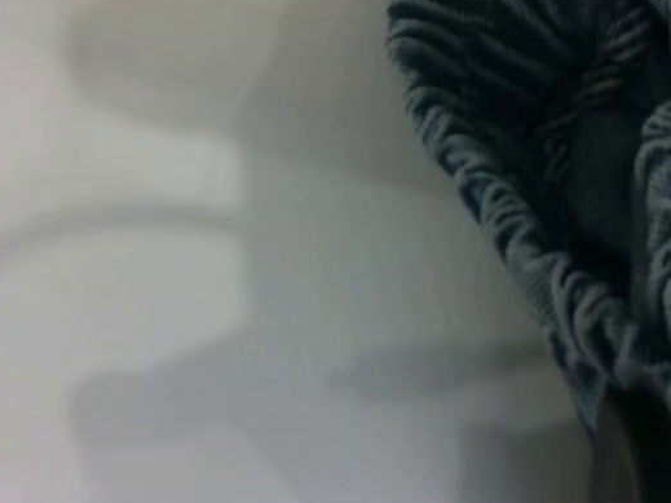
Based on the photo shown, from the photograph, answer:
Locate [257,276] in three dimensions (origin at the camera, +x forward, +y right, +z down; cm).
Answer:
(15.9, -1.6, 0.5)

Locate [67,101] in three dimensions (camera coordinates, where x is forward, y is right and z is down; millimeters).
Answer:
(153, -50, -28)

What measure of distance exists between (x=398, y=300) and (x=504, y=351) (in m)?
0.026

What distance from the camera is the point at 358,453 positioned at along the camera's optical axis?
0.163 meters

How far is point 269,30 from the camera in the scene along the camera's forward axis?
158mm

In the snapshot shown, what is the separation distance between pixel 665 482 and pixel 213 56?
0.111 meters

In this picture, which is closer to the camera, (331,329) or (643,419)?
(643,419)

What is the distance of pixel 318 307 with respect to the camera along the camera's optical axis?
0.529 feet

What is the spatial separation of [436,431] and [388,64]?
7.7 cm

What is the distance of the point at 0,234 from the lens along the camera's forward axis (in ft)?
0.498

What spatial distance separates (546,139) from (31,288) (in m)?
0.103

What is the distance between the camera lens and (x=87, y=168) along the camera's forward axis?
154 mm

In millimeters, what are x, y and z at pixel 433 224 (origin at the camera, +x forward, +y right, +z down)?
(164, 20, -6)

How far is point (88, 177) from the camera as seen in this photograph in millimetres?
154

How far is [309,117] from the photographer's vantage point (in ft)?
0.525

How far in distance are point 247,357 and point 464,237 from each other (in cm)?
5.1

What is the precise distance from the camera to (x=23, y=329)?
6.03 inches

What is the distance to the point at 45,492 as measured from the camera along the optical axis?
15.5 centimetres

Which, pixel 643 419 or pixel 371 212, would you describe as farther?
pixel 371 212

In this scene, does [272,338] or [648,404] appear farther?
[272,338]

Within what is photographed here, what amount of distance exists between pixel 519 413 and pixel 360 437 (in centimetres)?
3.5
